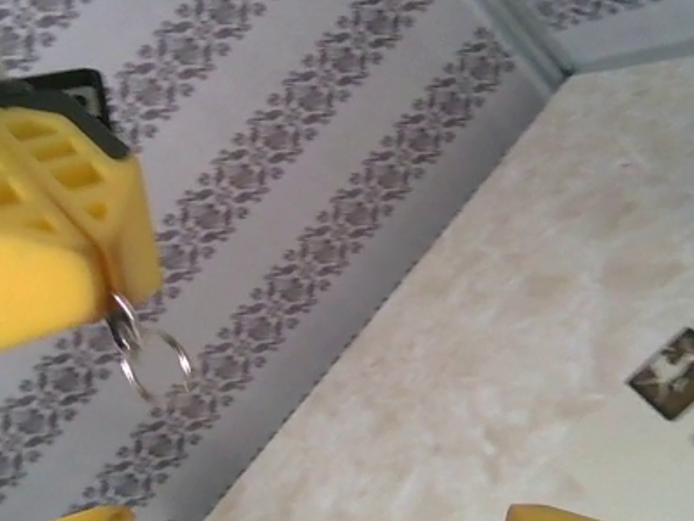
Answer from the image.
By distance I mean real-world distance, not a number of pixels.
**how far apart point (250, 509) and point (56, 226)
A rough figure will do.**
61 cm

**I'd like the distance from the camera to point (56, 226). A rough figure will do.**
13 cm

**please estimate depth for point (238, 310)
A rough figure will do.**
80 cm

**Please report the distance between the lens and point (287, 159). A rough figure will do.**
79 cm

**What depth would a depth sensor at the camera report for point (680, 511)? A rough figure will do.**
27 cm

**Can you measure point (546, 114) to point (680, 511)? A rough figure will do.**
60 cm

